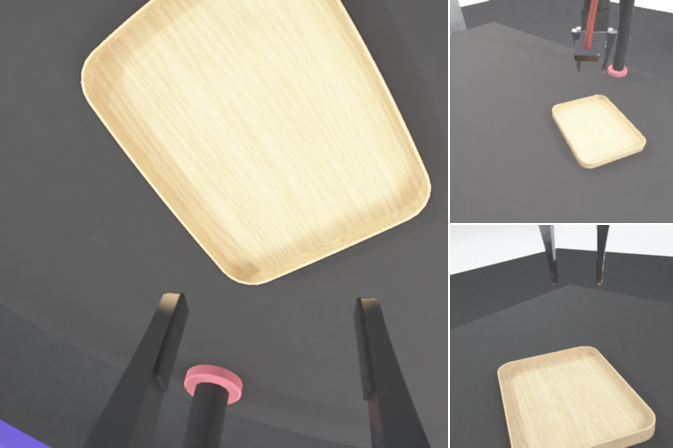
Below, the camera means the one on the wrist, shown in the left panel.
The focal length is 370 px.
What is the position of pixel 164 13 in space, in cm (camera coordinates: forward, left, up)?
(27.7, 5.7, 17.5)

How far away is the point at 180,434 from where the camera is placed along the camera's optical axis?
2.321 m

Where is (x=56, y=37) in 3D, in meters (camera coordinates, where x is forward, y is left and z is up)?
(0.308, 0.171, 0.177)

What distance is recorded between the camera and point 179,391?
0.594m

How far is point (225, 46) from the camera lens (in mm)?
284

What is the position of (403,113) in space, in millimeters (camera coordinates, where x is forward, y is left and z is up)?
(282, -151, 97)

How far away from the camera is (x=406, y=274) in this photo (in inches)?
14.65

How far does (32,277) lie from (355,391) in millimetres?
522

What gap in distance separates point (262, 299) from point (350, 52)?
11.42 inches

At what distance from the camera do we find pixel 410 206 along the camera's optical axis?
31.8cm

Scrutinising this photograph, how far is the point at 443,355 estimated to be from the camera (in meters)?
0.435

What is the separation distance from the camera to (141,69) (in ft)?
1.012

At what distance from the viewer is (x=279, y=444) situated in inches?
85.24

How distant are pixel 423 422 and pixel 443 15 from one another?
660 millimetres

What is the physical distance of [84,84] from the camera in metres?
0.308
